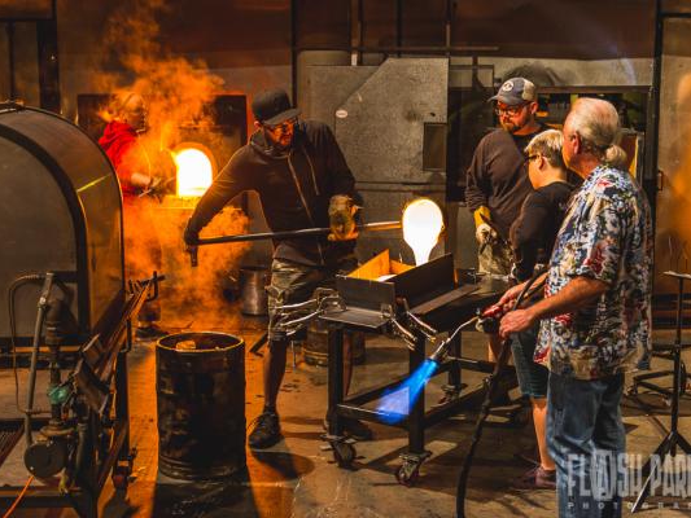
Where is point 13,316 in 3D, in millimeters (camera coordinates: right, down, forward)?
(-1545, 269, 4581)

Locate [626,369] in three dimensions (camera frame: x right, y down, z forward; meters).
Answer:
(1.30, 0.51, 4.55)

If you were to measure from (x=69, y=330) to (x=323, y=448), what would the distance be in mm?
2515

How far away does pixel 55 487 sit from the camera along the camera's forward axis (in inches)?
185

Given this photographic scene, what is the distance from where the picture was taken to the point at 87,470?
4695mm

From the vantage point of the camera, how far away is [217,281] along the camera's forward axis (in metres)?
10.5

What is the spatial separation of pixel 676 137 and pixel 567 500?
6.52m

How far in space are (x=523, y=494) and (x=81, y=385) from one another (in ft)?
9.46

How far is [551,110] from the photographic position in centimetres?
1016

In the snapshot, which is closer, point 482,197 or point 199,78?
point 482,197

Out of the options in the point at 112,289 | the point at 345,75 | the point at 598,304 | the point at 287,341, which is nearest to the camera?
the point at 598,304

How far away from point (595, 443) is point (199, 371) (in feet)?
8.10

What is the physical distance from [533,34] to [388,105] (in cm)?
200

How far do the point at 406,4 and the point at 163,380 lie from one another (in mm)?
5756

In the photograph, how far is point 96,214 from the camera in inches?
199

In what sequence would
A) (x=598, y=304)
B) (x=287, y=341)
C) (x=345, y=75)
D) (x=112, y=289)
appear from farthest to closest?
1. (x=345, y=75)
2. (x=287, y=341)
3. (x=112, y=289)
4. (x=598, y=304)

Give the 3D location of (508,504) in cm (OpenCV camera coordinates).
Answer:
(97, 145, 583)

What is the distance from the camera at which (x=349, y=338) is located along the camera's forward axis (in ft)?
25.1

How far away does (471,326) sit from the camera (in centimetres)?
929

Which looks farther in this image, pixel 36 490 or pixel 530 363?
pixel 530 363

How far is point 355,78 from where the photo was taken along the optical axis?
31.0ft

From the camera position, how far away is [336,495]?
5957 millimetres

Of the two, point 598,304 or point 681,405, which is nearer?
point 598,304
